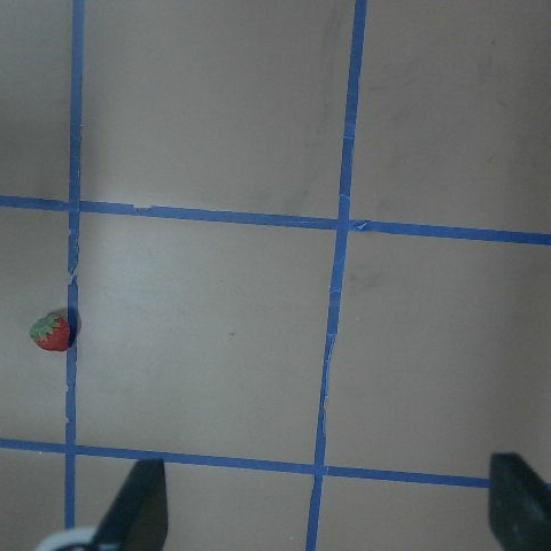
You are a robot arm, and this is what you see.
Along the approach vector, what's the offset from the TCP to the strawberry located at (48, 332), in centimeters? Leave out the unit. 31
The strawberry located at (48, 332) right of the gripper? nope
